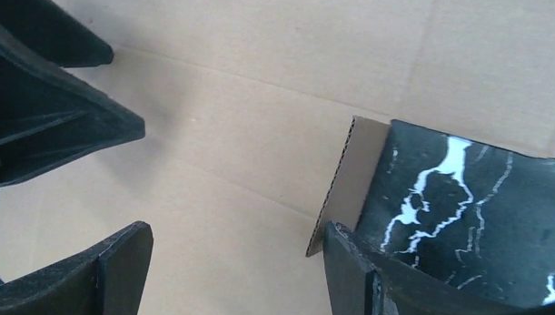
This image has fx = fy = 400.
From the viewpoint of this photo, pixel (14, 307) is six centimetres away.
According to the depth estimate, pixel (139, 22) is twenty-six centimetres from the camera.
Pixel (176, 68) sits twenty-five centimetres from the camera.
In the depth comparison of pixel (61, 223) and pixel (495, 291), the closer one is pixel (495, 291).
